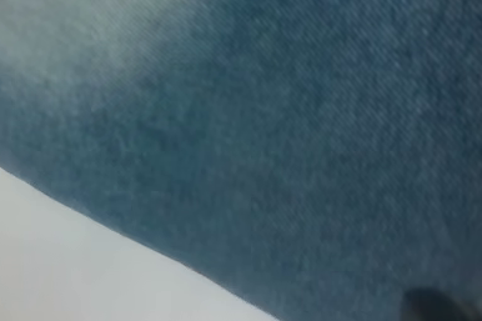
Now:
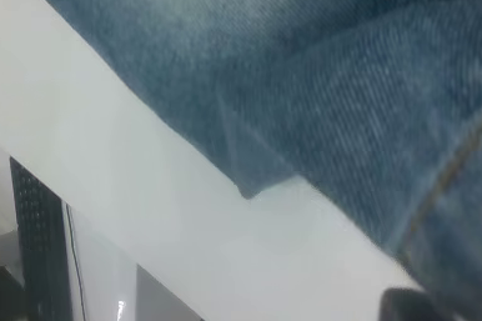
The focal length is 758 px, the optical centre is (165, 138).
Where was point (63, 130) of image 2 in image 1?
out of view
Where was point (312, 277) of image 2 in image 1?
[143, 301]
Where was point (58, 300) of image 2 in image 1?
out of view
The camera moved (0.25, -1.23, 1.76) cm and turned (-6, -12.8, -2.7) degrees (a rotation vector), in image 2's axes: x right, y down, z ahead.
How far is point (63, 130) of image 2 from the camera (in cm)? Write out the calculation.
Match in image 1: out of view, so can't triangulate
Depth by eye ≈ 29.9 cm
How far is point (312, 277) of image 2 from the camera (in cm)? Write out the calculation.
Match in image 1: (143, 301)
Lens distortion: small
With the camera's turn undone = (143, 301) rotated by (6, 12.8, 2.7) degrees = (307, 224)
Parallax in y = 224 − 277 = -53 px
Pixels from centre = 224 − 138 = 86 px
Depth = (focal length × move down − pixels from centre × move ahead) ÷ parallax = (758 × (-1.23) − 86 × 1.76) ÷ (-53) = (-932.34 − 151.36) ÷ (-53) = -1083.7 ÷ (-53) = 20.4 cm
